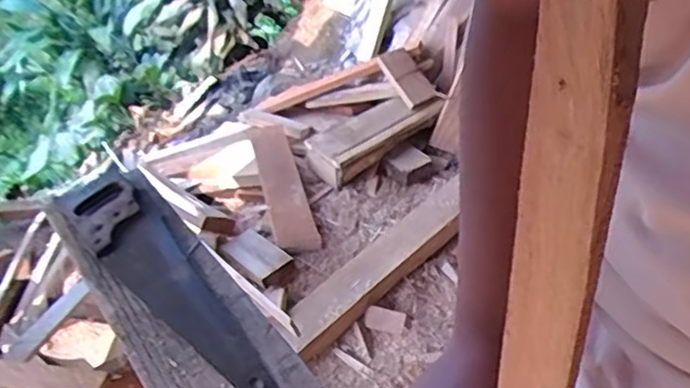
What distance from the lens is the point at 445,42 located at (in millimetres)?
2153

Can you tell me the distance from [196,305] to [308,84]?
1709 mm

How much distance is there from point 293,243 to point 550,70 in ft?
4.984

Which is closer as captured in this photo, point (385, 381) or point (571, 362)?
point (571, 362)

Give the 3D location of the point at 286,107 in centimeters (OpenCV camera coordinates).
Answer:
(-20.9, -31.1, 229.9)

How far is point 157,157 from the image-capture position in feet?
7.628

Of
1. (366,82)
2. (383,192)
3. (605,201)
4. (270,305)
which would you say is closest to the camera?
(605,201)

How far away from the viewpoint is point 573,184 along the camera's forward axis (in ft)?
0.722

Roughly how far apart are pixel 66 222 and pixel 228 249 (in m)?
0.776

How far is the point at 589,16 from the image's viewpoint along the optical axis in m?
0.190

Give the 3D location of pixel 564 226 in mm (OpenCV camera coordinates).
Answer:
(81, 12, 232)

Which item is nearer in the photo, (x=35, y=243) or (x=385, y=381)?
(x=385, y=381)

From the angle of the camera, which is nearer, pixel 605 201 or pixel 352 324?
pixel 605 201

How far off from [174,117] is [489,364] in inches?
103.75

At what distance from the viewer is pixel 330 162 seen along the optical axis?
183.8 centimetres

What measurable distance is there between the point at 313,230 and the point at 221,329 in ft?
3.303

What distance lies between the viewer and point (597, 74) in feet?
0.639

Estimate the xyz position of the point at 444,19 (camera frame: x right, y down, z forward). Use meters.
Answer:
(0.340, -0.595, 2.175)

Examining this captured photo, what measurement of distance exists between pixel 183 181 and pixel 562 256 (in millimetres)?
1906

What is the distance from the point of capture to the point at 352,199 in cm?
186.8

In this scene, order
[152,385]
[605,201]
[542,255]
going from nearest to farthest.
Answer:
[605,201]
[542,255]
[152,385]

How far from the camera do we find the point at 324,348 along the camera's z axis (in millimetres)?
1458

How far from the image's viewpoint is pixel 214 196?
1908 mm
